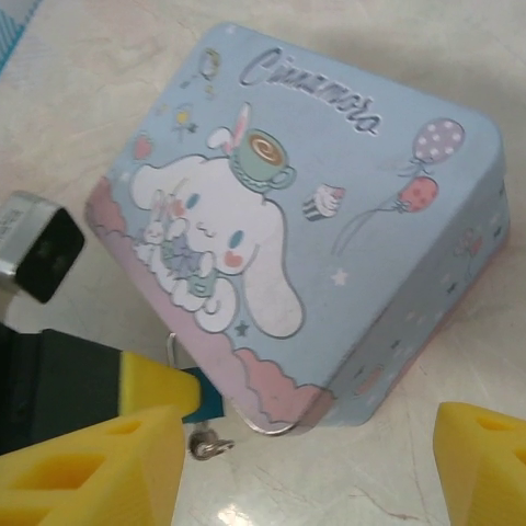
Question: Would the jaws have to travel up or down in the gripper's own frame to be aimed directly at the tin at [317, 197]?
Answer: It's up in the gripper's frame.

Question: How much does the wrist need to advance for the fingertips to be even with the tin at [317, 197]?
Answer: 8.5 cm or so.

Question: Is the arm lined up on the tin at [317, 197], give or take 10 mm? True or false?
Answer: False.

